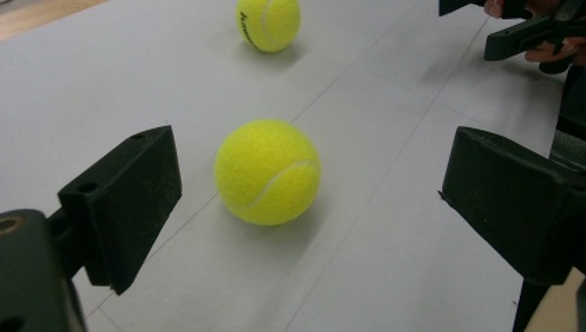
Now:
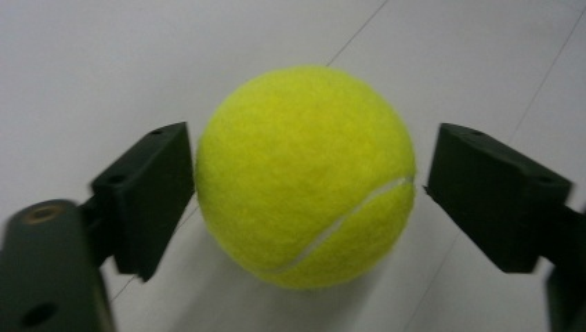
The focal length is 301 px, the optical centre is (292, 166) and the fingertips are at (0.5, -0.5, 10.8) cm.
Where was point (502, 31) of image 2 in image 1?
[388, 109]
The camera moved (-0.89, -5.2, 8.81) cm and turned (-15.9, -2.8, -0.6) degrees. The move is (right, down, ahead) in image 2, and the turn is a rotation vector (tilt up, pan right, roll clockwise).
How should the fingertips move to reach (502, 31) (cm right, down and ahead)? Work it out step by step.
Same point in image 1: (388, 109)
Lens distortion: small
With the camera's turn undone = (388, 109) rotated by (15.9, 2.8, 0.6) degrees = (416, 14)
Shift in x = 416 − 502 = -86 px
Pixels from centre = 416 − 292 = 124 px
Depth = (focal length × move right − pixels from centre × move ahead) ÷ shift = (301 × (-0.89) − 124 × 8.81) ÷ (-86) = (-267.89 − 1092.44) ÷ (-86) = -1360.33 ÷ (-86) = 15.8 cm
Right of the camera = (x − centre x) × depth ÷ focal length = (502 − 292) × 15.8 ÷ 301 = 11.0 cm
Down from the camera = (y − centre y) × depth ÷ focal length = (31 − 166) × 15.8 ÷ 301 = -7.1 cm
From the fingertips = (right, down, depth) − fingertips = (11.0, -7.1, 15.8) − (0.5, -0.5, 10.8) = (10.5, -6.6, 5.0) cm
Between the fingers? no
